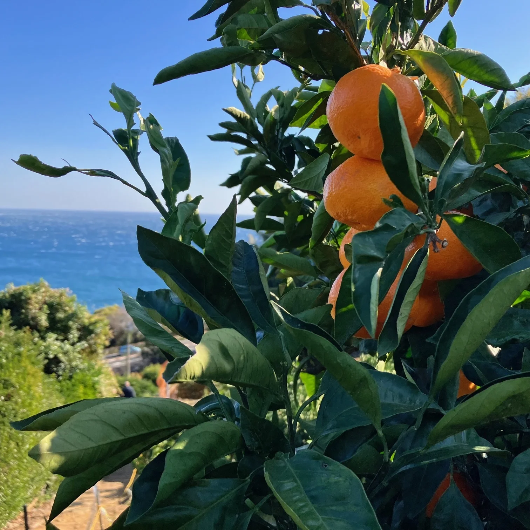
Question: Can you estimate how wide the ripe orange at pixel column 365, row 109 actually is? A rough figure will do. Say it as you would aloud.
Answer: three inches

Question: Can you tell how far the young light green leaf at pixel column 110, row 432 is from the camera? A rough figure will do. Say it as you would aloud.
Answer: fifteen inches

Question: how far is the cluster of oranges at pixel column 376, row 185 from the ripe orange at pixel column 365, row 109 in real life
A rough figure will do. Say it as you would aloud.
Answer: two inches

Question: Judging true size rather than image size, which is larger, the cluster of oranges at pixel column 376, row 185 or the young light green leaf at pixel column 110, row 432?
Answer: the cluster of oranges

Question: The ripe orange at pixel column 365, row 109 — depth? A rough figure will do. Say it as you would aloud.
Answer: eighteen inches

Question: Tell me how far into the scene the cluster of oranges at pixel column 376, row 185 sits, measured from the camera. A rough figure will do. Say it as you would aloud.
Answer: nineteen inches

